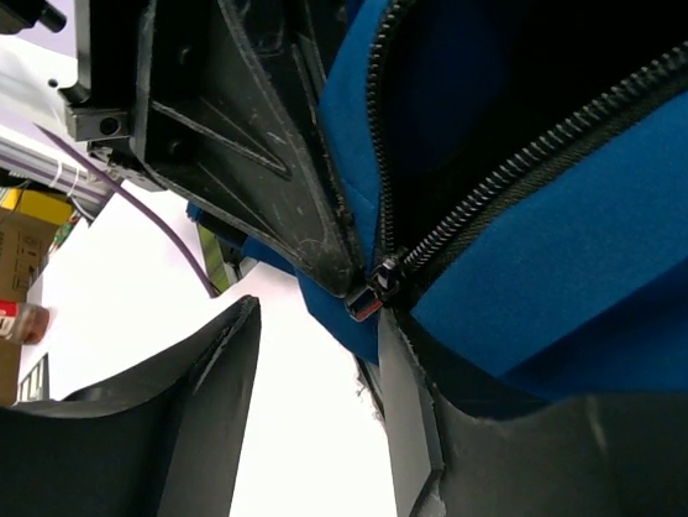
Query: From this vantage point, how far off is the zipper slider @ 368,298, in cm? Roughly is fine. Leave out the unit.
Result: 13
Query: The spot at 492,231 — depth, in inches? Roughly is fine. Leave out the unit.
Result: 4
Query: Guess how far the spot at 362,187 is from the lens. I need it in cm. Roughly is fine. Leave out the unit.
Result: 13
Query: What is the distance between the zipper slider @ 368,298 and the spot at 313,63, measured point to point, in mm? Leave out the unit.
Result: 67
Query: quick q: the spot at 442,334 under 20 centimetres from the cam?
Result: yes
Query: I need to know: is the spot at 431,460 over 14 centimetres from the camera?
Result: no
